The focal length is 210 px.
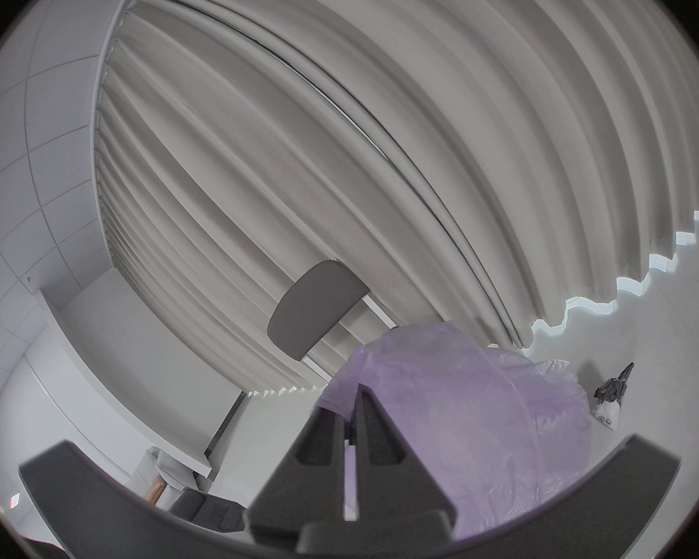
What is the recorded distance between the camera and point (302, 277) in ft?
2.343

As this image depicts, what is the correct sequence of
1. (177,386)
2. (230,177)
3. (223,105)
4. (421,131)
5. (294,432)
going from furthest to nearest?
(177,386) → (294,432) → (230,177) → (223,105) → (421,131)

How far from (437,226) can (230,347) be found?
1.923m

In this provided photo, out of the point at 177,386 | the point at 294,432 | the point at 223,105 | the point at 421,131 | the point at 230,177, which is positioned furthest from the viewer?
the point at 177,386

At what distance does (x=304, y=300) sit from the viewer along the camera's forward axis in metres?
0.718

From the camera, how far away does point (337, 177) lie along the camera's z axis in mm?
553

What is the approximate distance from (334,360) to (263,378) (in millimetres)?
1254

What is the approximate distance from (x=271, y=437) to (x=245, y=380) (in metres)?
0.952

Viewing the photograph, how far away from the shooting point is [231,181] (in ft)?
2.355

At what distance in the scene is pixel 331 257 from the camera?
2.404ft

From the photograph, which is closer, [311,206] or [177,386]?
[311,206]

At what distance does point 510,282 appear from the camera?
1.849ft

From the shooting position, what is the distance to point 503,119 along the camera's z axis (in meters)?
0.340

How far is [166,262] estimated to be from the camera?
114.7cm

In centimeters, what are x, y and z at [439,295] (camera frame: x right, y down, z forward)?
(32.2, 5.9, 70.3)

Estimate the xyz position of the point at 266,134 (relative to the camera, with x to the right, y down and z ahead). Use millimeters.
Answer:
(-273, -481, 567)

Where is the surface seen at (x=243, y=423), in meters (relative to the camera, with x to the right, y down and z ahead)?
(-1.320, 1.803, 2.068)

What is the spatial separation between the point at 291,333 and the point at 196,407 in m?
2.793

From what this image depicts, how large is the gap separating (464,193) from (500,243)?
217 millimetres

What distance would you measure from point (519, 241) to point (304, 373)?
1.534 meters

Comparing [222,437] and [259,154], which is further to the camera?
[222,437]

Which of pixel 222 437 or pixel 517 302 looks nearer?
pixel 517 302

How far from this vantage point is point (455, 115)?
36.7 cm
